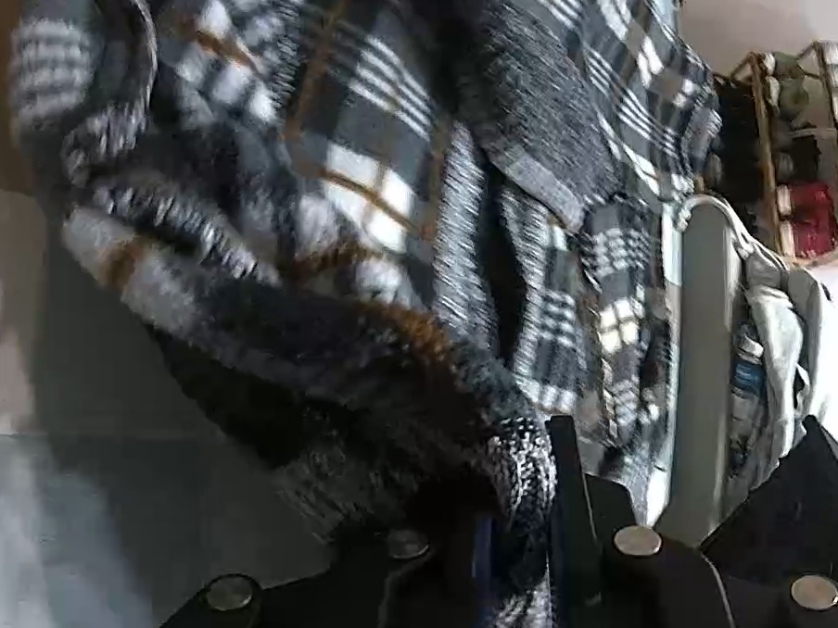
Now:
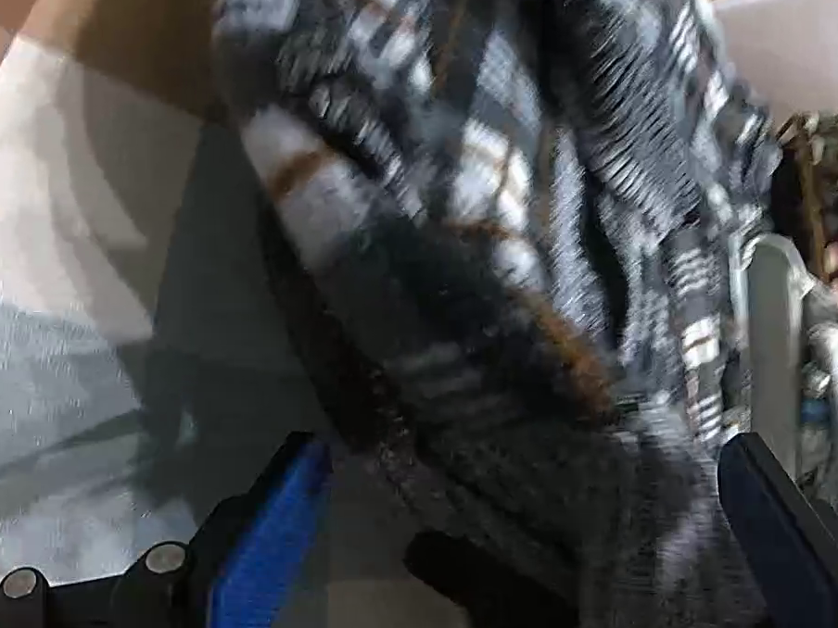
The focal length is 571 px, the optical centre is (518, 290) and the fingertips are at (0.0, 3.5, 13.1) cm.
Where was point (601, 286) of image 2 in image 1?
[494, 292]
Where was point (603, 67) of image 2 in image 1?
[503, 61]
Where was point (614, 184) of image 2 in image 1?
[515, 180]
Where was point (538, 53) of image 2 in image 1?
[436, 40]
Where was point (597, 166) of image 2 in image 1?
[496, 162]
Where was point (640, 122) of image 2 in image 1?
[544, 115]
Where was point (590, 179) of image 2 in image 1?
[490, 174]
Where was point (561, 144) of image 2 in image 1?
[458, 140]
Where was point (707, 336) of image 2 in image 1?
[626, 318]
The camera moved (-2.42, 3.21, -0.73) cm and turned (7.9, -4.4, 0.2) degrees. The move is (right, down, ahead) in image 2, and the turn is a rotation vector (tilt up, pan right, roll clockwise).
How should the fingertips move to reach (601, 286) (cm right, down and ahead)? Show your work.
Same point in image 1: (494, 292)
Lens distortion: small
With the camera's turn undone = (494, 292) rotated by (-7.9, 4.4, -0.2) degrees = (538, 371)
Shift in y = 371 - 286 = 85 px
Pixels from centre = 371 - 290 = 81 px
Depth = (focal length · move down - pixels from centre · move ahead) / shift = (571 · 3.21 - 81 · (-0.73)) / 85 = (1832.91 - (-59.13)) / 85 = 1892.04 / 85 = 22.3 cm
Right of the camera = (x - centre x) · depth / focal length = (601 - 518) · 22.3 / 571 = 3.2 cm
Down from the camera = (y - centre y) · depth / focal length = (286 - 290) · 22.3 / 571 = -0.2 cm
Offset = (right, down, depth) - fingertips = (3.2, -0.2, 22.3) - (0.0, 3.5, 13.1) = (3.2, -3.7, 9.2) cm
Is that point where the fingertips would close? no
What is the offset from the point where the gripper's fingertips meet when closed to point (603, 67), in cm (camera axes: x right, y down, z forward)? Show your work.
Same point in image 1: (503, 61)
Lens distortion: small
With the camera's turn undone = (503, 61) rotated by (-7.9, 4.4, -0.2) degrees = (546, 148)
Shift in y = 148 - 67 = 81 px
Pixels from centre = 148 - 290 = -142 px
Depth = (focal length · move down - pixels from centre · move ahead) / shift = (571 · 3.21 - (-142) · (-0.73)) / 81 = (1832.91 - 103.66) / 81 = 1729.25 / 81 = 21.3 cm
Right of the camera ≈ 3.4 cm
Down from the camera ≈ -9.0 cm
Offset = (right, down, depth) - fingertips = (3.4, -9.0, 21.3) - (0.0, 3.5, 13.1) = (3.4, -12.5, 8.2) cm
Is that point where the fingertips would close? no
